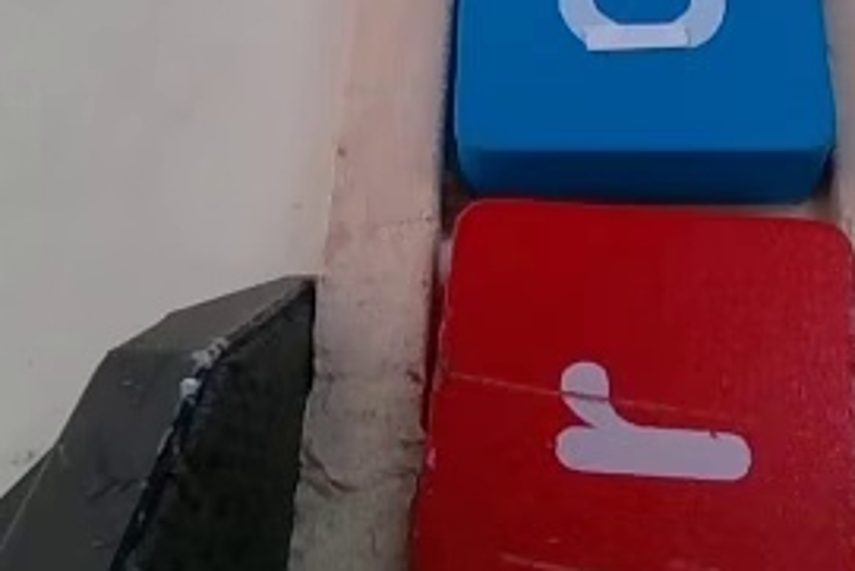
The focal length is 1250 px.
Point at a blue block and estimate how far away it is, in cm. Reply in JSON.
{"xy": [642, 45], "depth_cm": 10.5}
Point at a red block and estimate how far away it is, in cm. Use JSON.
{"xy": [642, 465], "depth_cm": 8.7}
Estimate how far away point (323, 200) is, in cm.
10.8
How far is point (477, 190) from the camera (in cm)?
10.3
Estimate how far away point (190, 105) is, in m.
0.112
